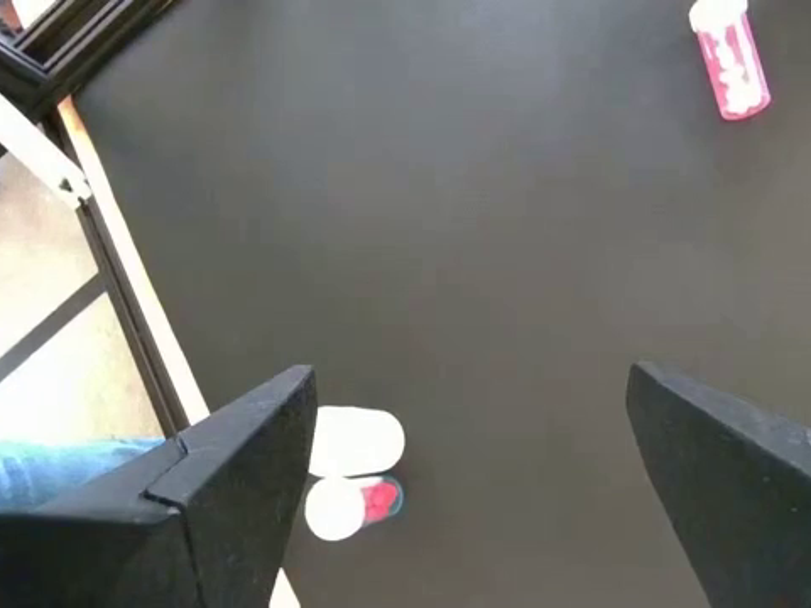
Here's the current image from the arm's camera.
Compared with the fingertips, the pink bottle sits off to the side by 13.9 centimeters to the right.
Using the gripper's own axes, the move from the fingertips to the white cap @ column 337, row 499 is 5.5 centimeters to the left, 11.2 centimeters down and 10.3 centimeters forward.
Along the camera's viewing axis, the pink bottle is 27.4 centimeters out.
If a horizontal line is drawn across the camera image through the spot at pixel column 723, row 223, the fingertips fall below it.
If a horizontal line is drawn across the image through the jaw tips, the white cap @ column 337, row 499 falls below it.
